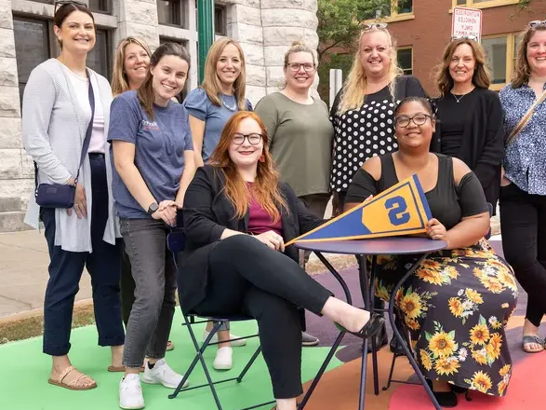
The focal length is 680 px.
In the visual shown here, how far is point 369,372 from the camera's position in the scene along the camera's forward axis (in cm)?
404

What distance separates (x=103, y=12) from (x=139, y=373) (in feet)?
28.6

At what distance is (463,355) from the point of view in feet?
10.9

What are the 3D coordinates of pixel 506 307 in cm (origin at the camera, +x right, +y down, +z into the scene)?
(119, 53, 339)

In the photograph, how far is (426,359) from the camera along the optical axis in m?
3.36

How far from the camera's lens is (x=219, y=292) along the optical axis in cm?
319

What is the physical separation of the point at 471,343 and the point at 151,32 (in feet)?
30.2

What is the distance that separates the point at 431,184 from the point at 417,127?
0.33 meters

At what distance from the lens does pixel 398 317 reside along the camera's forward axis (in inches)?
143

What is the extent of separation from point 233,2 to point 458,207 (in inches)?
388

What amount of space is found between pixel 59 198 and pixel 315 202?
5.31 ft

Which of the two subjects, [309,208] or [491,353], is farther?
[309,208]

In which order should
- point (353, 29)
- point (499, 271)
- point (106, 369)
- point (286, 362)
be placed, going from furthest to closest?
point (353, 29), point (106, 369), point (499, 271), point (286, 362)

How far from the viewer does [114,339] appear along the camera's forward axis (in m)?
4.05

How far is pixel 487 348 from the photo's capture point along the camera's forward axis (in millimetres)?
3343

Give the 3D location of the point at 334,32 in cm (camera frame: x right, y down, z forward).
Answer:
(213, -593, 2358)

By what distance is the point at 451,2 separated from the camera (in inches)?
1040

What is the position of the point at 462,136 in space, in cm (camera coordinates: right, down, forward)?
(116, -42, 410)

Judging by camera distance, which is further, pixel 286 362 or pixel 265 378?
pixel 265 378

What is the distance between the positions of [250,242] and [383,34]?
1.76m

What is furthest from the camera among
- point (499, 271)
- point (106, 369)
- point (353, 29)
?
point (353, 29)

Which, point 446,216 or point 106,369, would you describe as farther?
point 106,369

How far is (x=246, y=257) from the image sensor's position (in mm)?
3043
